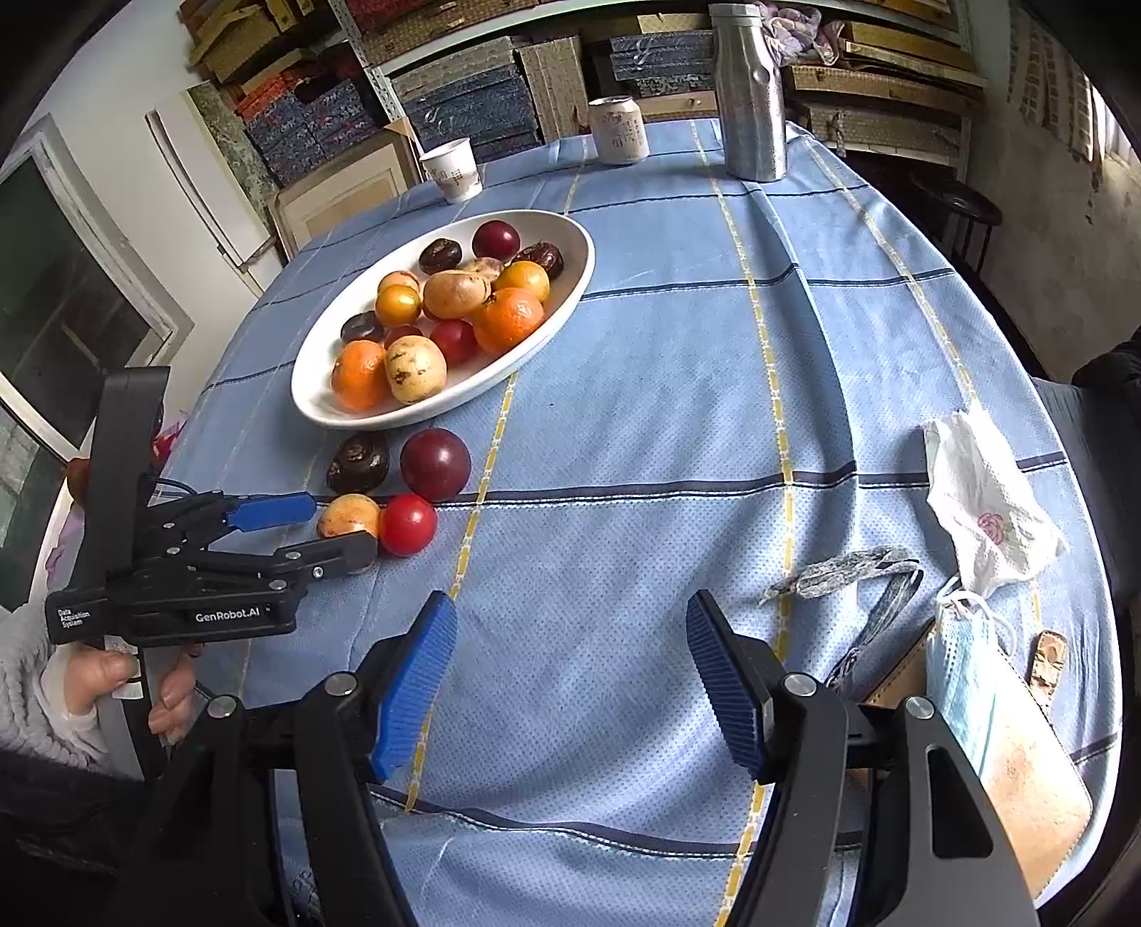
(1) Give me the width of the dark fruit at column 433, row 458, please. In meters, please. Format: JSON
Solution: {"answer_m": 0.037}
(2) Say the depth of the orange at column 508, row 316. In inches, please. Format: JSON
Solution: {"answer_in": 9.4}
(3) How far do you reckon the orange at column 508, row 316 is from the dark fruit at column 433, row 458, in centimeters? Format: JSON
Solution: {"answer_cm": 9.3}
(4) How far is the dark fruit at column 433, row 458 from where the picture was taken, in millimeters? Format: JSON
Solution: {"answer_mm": 216}
